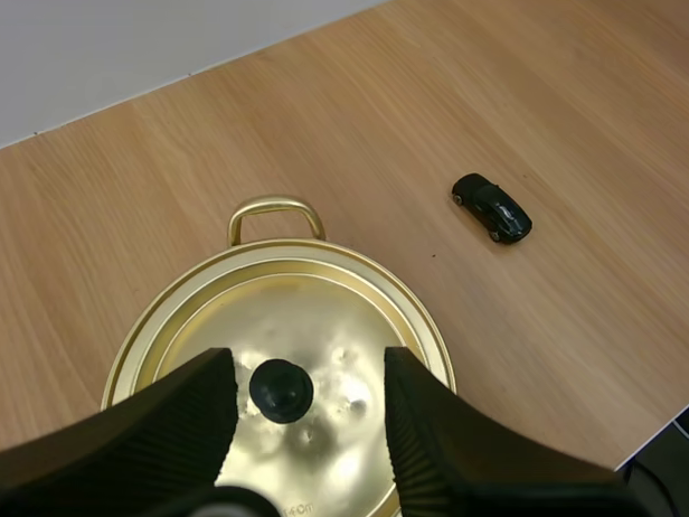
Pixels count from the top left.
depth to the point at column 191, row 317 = 0.233 metres
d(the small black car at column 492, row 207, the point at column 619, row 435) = 0.173 metres
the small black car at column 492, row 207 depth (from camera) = 0.322 metres
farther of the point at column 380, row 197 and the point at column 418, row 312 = the point at column 380, row 197
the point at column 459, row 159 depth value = 0.367 metres
